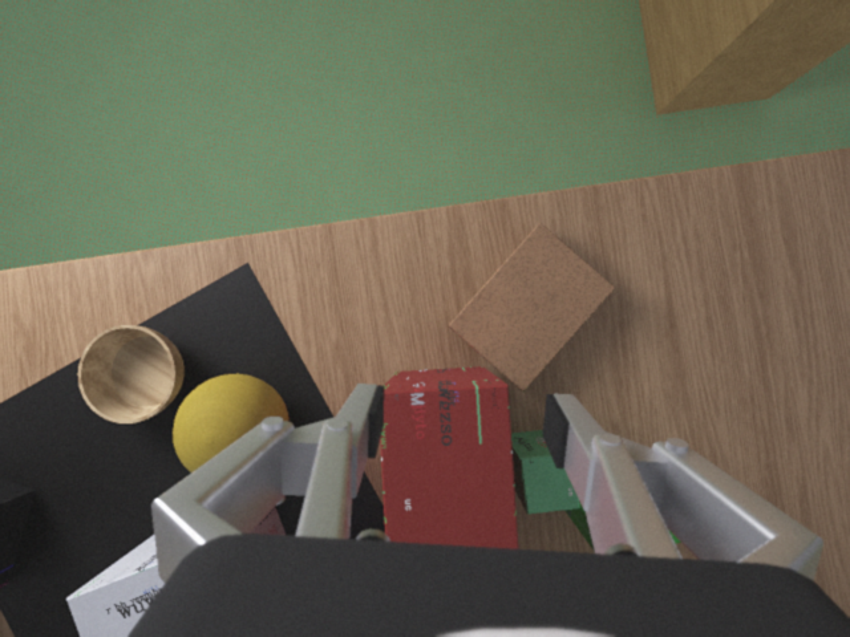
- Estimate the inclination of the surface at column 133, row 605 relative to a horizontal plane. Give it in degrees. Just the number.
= 0
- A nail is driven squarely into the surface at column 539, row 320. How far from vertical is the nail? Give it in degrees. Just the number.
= 0
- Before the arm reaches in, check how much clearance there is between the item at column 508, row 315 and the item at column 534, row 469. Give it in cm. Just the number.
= 3
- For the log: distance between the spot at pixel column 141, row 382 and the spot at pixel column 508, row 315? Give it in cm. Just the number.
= 25
